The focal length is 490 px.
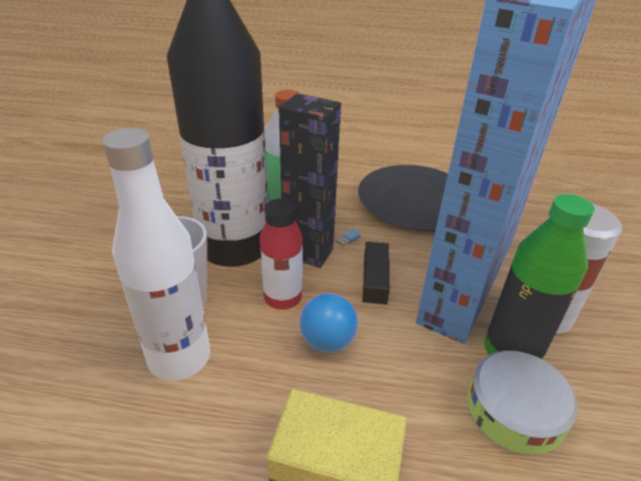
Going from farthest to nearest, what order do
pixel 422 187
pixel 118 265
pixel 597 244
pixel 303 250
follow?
pixel 422 187, pixel 303 250, pixel 597 244, pixel 118 265

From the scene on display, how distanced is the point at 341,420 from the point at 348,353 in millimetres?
105

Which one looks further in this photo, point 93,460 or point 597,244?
point 597,244

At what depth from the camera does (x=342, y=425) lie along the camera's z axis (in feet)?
1.244

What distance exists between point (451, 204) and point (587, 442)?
23.2 centimetres

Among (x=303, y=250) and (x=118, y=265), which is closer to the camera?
(x=118, y=265)

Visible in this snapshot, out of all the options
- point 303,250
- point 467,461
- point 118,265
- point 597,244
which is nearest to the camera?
point 118,265

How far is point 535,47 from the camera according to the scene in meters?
0.318

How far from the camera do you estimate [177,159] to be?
0.769 metres

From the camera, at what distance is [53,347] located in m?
0.479

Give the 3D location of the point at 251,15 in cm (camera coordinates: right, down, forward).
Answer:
(-20.2, -66.1, 143.7)

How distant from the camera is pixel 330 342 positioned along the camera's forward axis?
0.450m

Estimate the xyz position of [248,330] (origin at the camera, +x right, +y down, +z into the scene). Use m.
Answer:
(-0.073, 0.092, 0.502)

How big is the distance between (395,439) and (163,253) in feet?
0.737

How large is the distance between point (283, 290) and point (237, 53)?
0.232 meters

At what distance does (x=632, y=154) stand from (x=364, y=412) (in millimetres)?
710

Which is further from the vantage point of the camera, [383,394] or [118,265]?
[383,394]

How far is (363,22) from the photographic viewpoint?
1.409m

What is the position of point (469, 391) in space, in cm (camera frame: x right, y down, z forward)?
(13.3, 13.5, 43.6)

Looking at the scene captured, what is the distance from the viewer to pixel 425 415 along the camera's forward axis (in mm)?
431

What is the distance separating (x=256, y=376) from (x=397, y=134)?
542 millimetres

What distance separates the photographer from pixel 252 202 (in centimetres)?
53.5

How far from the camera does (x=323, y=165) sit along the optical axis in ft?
1.611
